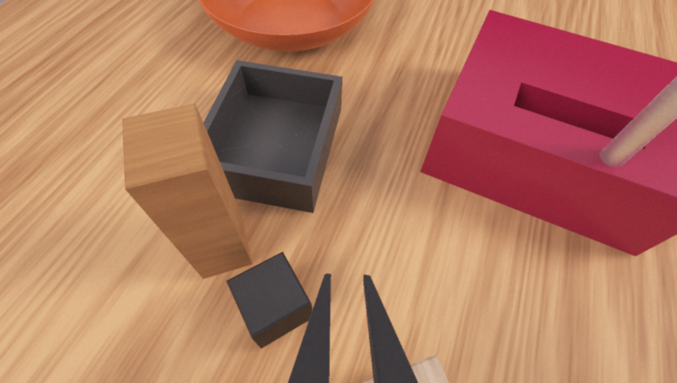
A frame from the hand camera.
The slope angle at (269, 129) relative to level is 0 degrees.
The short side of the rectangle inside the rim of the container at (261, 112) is 78 mm.
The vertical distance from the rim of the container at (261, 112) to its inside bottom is 31 mm.
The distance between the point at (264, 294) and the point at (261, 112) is 170 mm.
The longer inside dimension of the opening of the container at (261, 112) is 96 mm.
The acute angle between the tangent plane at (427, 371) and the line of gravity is 90 degrees.
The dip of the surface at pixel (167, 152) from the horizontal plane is 0 degrees.
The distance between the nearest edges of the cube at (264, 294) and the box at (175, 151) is 16 mm.
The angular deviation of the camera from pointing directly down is 32 degrees.
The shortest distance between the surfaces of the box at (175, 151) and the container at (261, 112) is 12 mm.
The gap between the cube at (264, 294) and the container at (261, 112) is 47 mm.
